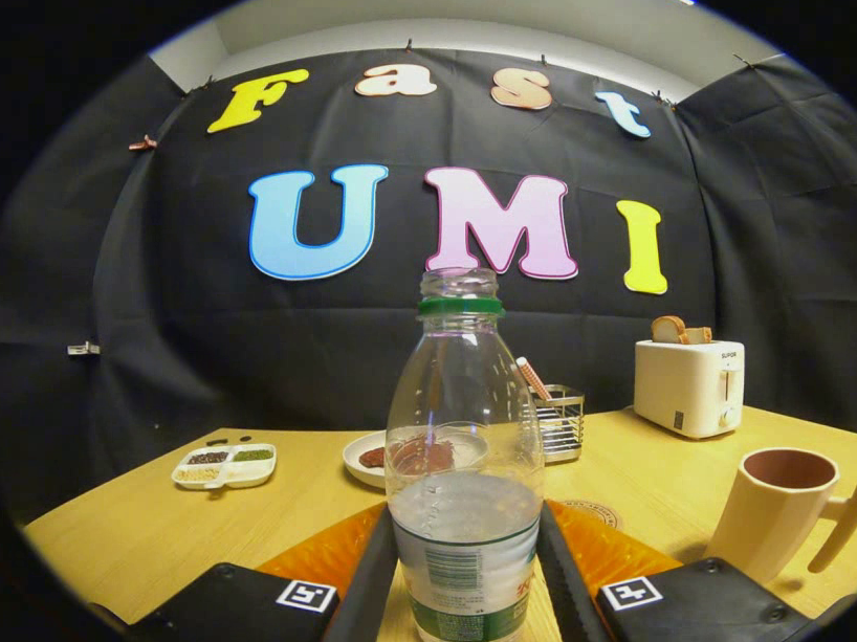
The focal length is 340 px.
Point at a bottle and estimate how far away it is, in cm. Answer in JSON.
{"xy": [461, 433], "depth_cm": 10.5}
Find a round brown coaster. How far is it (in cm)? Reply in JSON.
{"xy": [601, 509], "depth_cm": 28.1}
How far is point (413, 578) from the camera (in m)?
0.110
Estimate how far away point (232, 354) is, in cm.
55.9
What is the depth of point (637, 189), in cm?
77.7
